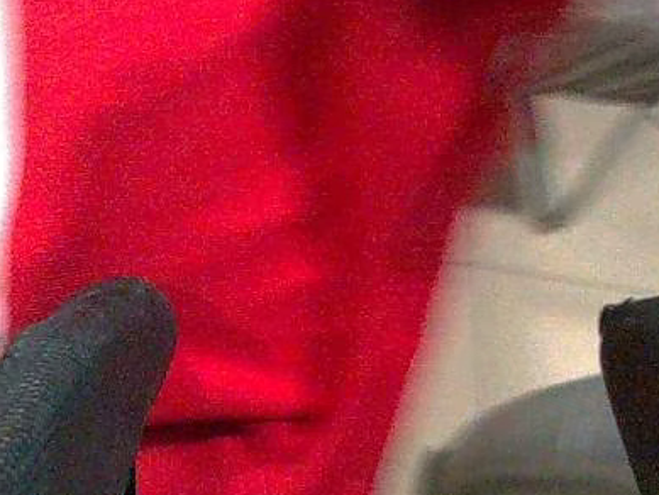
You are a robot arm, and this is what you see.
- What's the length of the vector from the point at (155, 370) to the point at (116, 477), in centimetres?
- 1.7 cm
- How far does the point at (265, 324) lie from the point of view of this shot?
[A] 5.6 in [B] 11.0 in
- [A] 5.6 in
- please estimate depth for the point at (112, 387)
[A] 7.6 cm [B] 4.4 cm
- [A] 7.6 cm
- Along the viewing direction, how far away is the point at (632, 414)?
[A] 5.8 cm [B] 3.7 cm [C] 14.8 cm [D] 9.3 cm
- [D] 9.3 cm
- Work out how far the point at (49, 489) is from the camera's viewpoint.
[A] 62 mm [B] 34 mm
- [A] 62 mm
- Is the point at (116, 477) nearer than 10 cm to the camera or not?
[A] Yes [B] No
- [A] Yes
